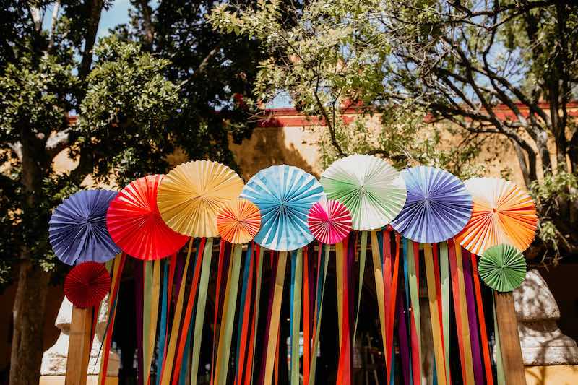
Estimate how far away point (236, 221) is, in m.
3.22
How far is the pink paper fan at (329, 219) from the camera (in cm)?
317.9
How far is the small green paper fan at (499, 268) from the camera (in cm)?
312.5
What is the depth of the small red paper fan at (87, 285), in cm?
333.0
